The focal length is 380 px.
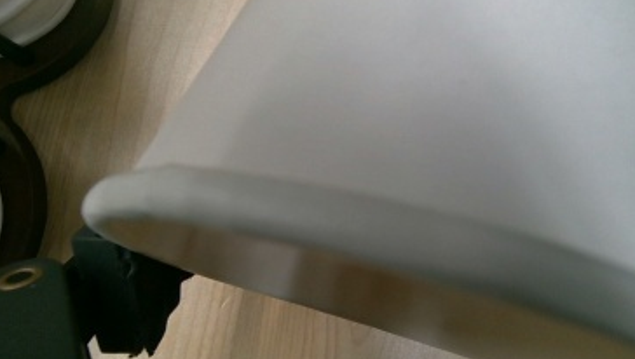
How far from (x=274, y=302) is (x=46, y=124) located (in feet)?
0.395

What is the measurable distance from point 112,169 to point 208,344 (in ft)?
0.268

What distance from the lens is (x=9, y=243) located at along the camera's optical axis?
140mm

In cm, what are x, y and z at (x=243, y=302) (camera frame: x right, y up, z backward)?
(-3.0, -5.0, -15.6)

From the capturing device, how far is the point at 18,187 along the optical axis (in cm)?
14.4

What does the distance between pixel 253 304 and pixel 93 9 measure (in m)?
0.139

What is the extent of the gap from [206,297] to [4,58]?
0.404 feet

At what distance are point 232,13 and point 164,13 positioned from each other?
0.030 meters

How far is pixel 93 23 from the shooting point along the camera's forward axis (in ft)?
0.515

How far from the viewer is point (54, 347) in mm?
55

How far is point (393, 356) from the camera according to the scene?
159 millimetres

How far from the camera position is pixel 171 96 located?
0.164 metres

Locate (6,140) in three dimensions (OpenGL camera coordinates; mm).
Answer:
(-120, 15, -146)

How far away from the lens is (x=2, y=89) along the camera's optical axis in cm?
14.8

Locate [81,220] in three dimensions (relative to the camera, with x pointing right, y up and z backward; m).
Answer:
(-0.096, -0.017, -0.154)

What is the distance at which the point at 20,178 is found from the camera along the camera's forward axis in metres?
0.145

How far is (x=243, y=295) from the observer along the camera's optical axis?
0.514ft
